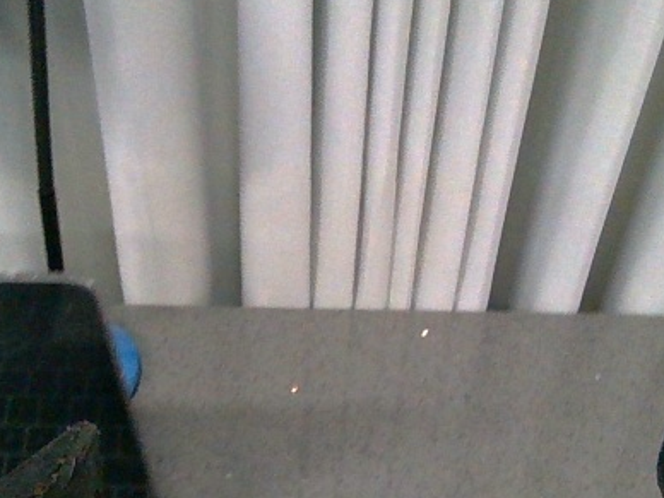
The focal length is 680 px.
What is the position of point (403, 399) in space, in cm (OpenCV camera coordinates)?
(5.1, 11.0, 49.1)

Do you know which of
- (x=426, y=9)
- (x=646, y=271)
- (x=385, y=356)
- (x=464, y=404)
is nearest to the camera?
(x=426, y=9)

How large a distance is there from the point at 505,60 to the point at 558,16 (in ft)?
0.205

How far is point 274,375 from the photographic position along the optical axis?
50.9 centimetres

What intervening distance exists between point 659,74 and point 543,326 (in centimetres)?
21.6

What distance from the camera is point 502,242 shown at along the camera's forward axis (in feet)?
1.942

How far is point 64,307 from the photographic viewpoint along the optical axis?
0.771ft

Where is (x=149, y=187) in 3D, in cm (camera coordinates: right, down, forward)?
(-13.9, -4.6, 51.9)

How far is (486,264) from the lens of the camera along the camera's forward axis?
56.8 cm

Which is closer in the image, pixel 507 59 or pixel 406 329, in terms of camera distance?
pixel 507 59

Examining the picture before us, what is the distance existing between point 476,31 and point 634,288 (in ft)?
0.925

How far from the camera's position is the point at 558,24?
501mm

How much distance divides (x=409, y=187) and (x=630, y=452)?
244 mm

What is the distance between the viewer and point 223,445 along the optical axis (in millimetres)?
445

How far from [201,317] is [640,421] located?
0.348 meters

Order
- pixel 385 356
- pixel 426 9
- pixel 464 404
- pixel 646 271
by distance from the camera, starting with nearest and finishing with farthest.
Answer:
pixel 426 9, pixel 464 404, pixel 385 356, pixel 646 271

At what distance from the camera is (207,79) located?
1.672 ft

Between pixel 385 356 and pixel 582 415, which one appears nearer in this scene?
pixel 582 415

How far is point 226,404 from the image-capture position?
0.479 meters

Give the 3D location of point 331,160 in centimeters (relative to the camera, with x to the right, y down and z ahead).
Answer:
(-0.1, -6.5, 50.8)

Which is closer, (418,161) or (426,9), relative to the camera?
(426,9)

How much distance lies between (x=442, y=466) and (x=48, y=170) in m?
0.322

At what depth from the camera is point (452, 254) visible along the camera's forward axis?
559 mm
